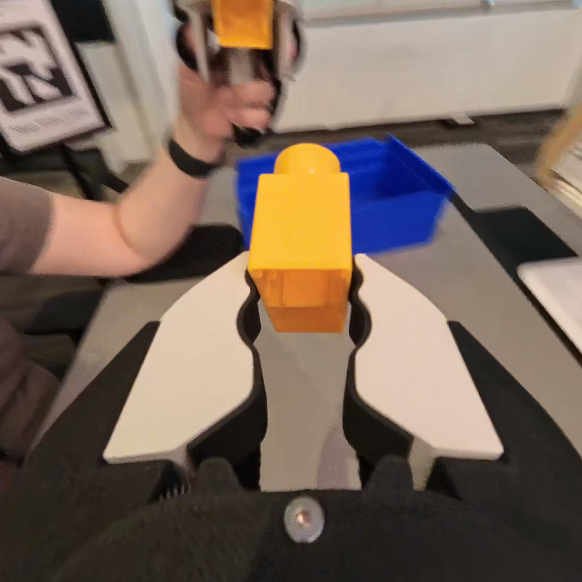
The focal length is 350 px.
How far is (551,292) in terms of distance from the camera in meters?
0.437

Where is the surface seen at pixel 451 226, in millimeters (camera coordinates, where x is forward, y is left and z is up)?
(561, -269, 110)

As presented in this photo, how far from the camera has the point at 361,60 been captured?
2.521 meters

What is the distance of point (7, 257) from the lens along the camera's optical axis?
0.415 m

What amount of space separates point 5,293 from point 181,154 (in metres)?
1.786

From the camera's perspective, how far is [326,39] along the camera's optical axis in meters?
2.423

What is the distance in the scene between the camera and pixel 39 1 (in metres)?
0.710

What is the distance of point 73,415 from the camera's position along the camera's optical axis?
7.3 cm

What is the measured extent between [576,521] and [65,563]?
0.074 meters

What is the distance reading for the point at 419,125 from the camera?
2.824 m

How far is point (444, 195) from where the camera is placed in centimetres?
46.4

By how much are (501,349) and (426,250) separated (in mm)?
190

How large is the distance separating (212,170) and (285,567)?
413 mm

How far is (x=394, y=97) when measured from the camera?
271.5 centimetres

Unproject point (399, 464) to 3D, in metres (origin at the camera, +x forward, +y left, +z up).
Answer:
(0.061, -0.019, -0.030)

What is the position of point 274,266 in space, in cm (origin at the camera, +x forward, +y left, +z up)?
(10.7, 0.5, 0.8)
